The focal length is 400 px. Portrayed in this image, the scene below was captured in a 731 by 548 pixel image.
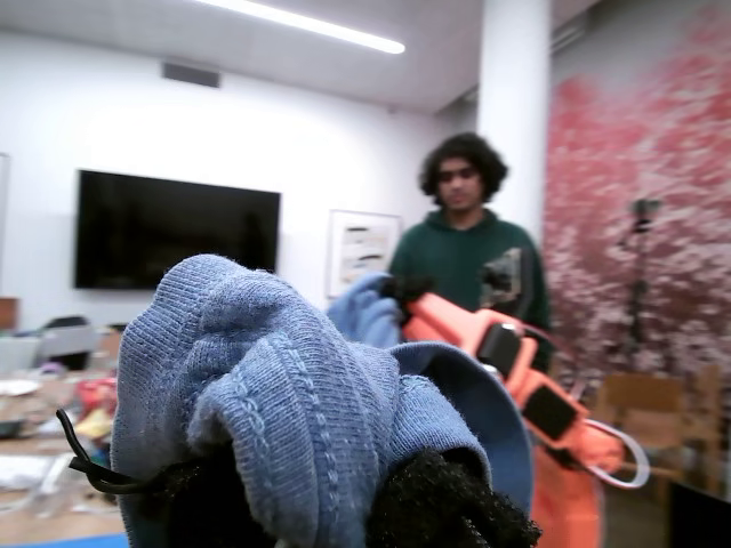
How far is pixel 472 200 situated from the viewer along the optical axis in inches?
44.55

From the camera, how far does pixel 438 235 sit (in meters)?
1.199
